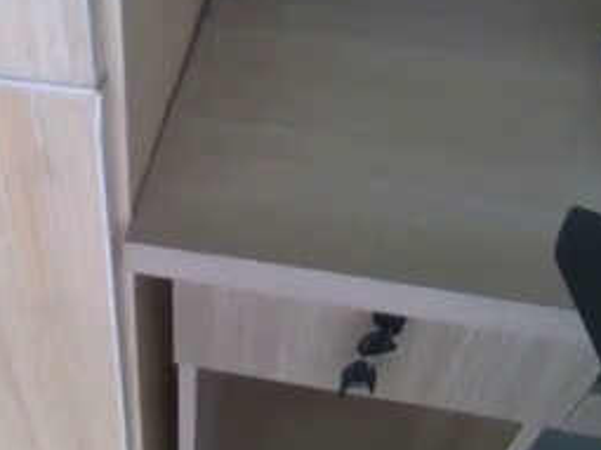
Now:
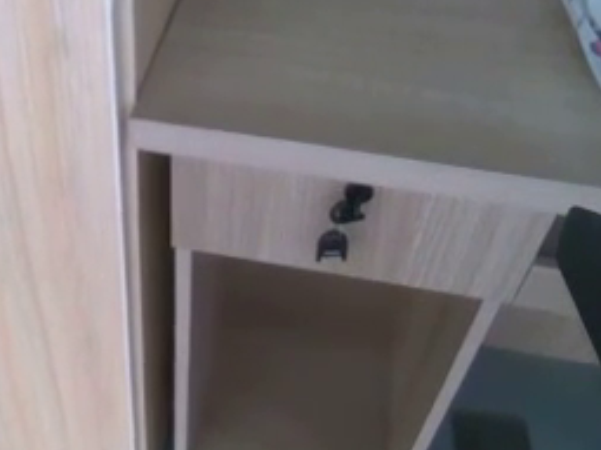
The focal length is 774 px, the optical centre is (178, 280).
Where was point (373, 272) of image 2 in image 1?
[403, 394]
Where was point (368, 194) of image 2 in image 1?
[400, 324]
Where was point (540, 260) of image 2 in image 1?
[595, 387]
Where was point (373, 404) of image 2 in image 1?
out of view
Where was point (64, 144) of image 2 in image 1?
[50, 265]
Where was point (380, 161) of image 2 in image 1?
[414, 292]
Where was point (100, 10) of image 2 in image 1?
[87, 130]
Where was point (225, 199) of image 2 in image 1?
[234, 320]
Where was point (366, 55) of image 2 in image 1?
[393, 151]
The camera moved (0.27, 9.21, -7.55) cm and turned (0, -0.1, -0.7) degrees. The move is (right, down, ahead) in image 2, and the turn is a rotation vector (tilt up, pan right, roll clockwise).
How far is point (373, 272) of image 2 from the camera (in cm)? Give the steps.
In image 1: (403, 394)
Lens distortion: small
With the camera's turn undone = (403, 394) rotated by (0, 0.1, 0.7) degrees = (403, 397)
Disparity in y = 397 − 272 = 125 px
Pixels from centre = 397 − 280 = 117 px
Depth = (focal length × move down − pixels from centre × move ahead) / disparity = (774 × 9.21 − 117 × (-7.55)) / 125 = (7128.54 − (-883.35)) / 125 = 8011.89 / 125 = 64.1 cm
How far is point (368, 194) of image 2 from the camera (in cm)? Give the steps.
In image 1: (400, 324)
Lens distortion: small
With the camera's turn undone = (400, 324) rotated by (0, 0.1, 0.7) degrees = (401, 327)
Disparity in y = 327 − 194 = 133 px
Pixels from centre = 327 − 280 = 47 px
Depth = (focal length × move down − pixels from centre × move ahead) / disparity = (774 × 9.21 − 47 × (-7.55)) / 133 = (7128.54 − (-354.85)) / 133 = 7483.39 / 133 = 56.3 cm
